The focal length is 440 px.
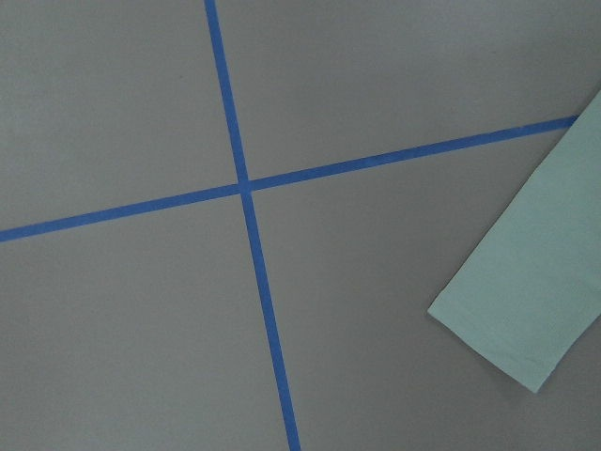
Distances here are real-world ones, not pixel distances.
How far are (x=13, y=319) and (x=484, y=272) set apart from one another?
0.43 metres

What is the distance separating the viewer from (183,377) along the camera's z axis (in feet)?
1.30

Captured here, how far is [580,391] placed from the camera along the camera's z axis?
1.321 feet

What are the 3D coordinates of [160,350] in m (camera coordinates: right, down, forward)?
(-0.128, 0.112, 0.398)

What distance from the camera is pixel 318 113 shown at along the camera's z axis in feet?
1.36

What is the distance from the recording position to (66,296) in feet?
1.31

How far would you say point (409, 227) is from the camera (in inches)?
16.09

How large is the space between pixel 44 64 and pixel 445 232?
1.347ft

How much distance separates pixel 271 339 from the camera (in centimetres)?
40.0

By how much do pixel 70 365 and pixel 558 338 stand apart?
1.470 feet

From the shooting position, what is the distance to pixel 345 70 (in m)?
0.42

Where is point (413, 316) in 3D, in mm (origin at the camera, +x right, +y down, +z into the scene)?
(104, 81, 404)

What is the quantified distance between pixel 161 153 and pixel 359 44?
0.704ft

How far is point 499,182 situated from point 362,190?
0.13m

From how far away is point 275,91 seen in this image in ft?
1.36

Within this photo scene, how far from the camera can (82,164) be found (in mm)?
407

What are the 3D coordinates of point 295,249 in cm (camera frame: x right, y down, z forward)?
(-0.5, 2.0, 40.6)

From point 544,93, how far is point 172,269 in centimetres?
39.0
